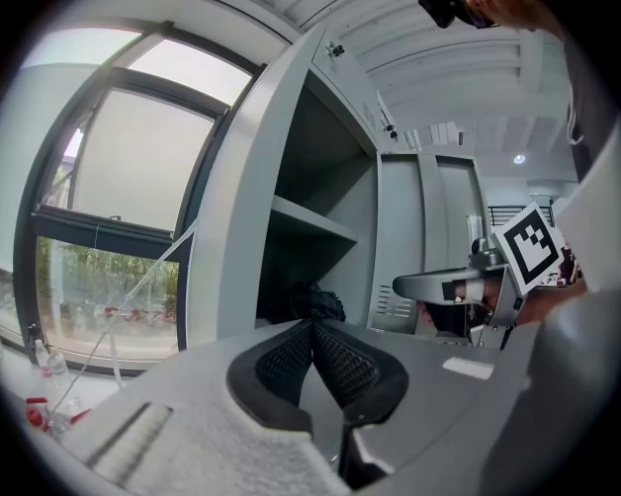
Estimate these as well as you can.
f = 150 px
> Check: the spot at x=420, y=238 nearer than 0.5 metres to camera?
Yep
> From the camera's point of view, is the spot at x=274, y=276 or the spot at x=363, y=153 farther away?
The spot at x=274, y=276
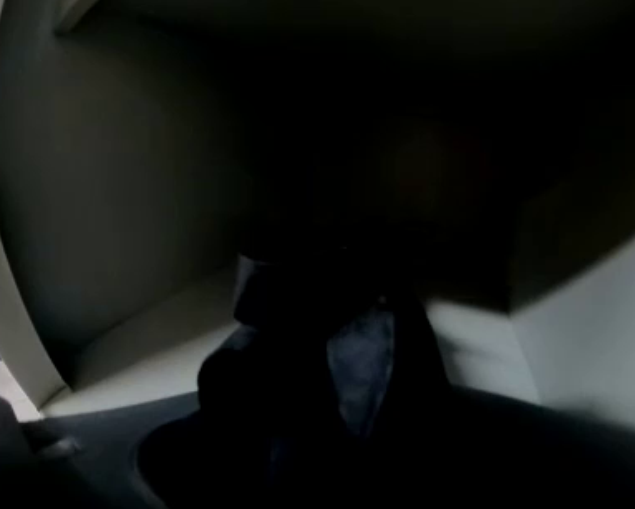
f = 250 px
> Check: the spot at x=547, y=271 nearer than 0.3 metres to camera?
Yep
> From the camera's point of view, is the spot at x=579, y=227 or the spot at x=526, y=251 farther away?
The spot at x=526, y=251
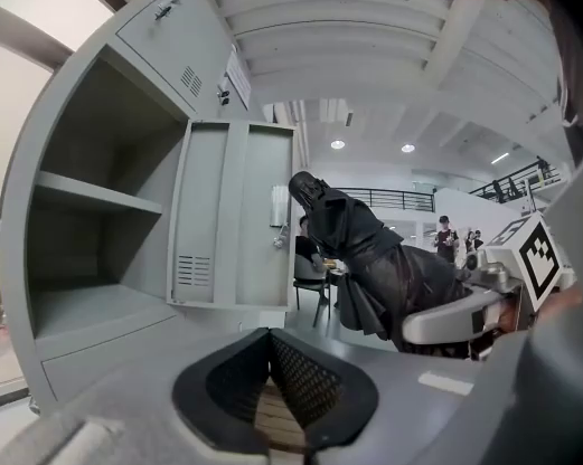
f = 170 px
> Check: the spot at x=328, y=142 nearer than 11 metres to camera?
Yep
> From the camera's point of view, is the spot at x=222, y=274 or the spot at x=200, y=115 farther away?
The spot at x=200, y=115
